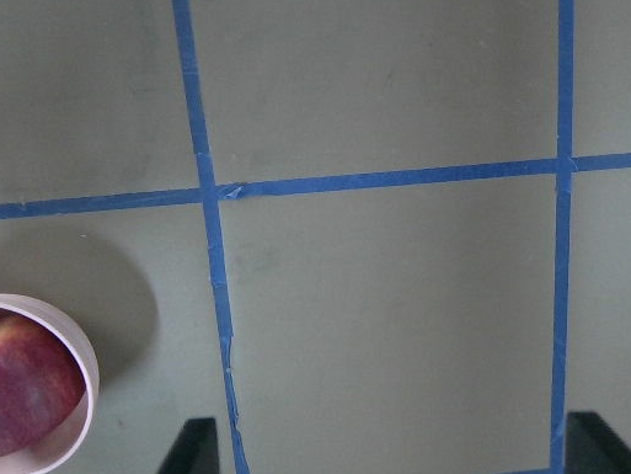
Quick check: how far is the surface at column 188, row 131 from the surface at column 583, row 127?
Roughly 254 millimeters.

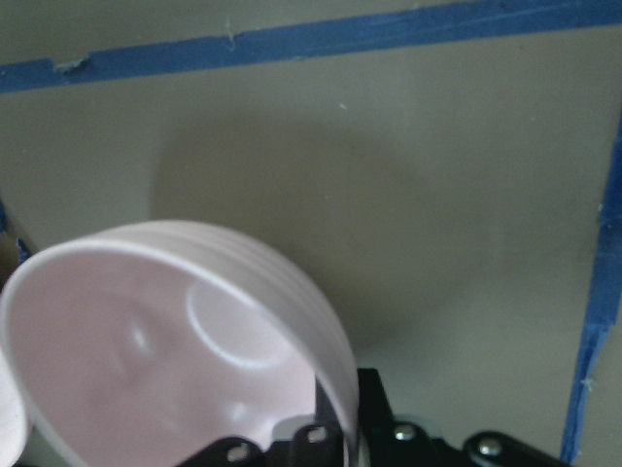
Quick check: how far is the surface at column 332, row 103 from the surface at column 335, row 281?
Roughly 66 millimeters.

